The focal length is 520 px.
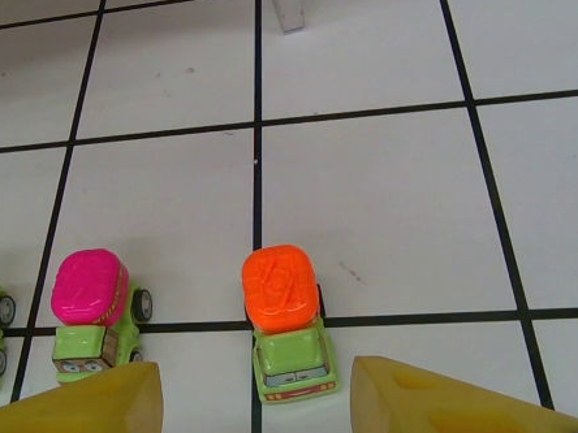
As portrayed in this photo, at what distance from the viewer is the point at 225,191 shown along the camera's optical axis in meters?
0.237

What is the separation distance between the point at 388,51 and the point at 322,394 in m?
0.171

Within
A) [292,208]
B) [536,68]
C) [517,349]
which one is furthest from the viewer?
[536,68]

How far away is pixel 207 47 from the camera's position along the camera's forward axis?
282 mm

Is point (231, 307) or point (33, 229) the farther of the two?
point (33, 229)

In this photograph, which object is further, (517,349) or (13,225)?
(13,225)

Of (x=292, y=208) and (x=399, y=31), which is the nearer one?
(x=292, y=208)

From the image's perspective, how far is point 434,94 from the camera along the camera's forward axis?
24.9cm

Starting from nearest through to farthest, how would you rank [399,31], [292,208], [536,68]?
[292,208], [536,68], [399,31]

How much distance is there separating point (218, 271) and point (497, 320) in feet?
0.362

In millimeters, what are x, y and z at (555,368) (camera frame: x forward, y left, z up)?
(189, -93, -53)

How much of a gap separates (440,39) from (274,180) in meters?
0.114

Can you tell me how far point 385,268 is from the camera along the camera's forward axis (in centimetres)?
21.2

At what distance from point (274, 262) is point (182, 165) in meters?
0.091

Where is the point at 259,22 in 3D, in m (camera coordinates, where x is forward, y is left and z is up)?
(0.285, 0.017, 0.109)

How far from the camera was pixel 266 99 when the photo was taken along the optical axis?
0.259 m

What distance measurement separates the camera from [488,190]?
0.223 m

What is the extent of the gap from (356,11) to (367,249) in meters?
0.141

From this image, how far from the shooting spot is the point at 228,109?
25.9 centimetres

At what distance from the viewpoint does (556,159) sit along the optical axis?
0.227 m

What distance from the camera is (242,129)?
252 mm

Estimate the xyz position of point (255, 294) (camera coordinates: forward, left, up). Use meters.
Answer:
(0.175, 0.012, -0.026)

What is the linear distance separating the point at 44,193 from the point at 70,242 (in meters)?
0.035
